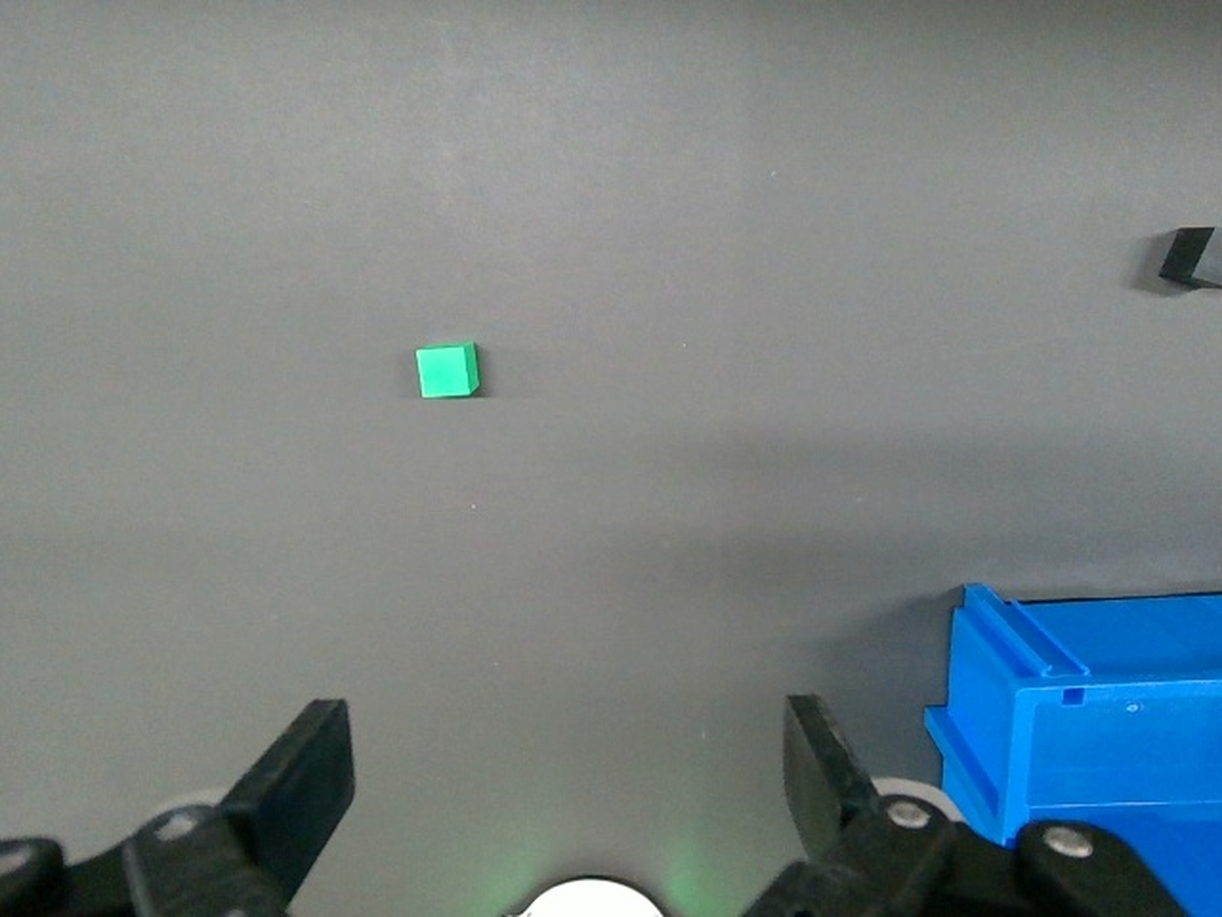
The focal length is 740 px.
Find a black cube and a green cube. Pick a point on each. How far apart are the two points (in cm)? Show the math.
Black cube: pixel (1192, 258), depth ~ 51.1 cm
Green cube: pixel (445, 369), depth ~ 54.0 cm
Offset in the image plane ~ 53.1 cm
Depth offset = 54.0 - 51.1 = 2.9 cm
Straight-line distance = sqrt(offset in the image plane**2 + depth offset**2) = sqrt(53.1**2 + 2.9**2) = 53.2 cm
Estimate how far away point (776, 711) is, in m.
0.65
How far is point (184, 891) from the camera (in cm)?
9.2
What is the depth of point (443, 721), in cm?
66.3
